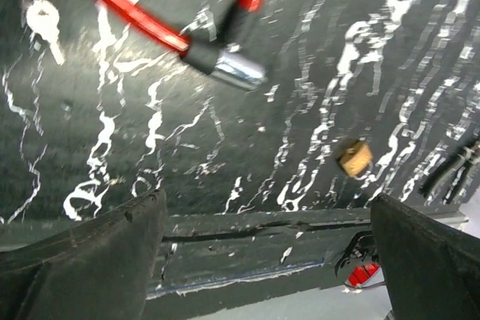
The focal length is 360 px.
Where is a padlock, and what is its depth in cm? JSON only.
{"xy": [356, 158], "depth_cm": 40.7}
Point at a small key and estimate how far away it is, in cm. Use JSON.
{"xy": [40, 13], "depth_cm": 19.2}
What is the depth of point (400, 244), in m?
0.114
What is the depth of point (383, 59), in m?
0.360
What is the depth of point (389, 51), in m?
0.360
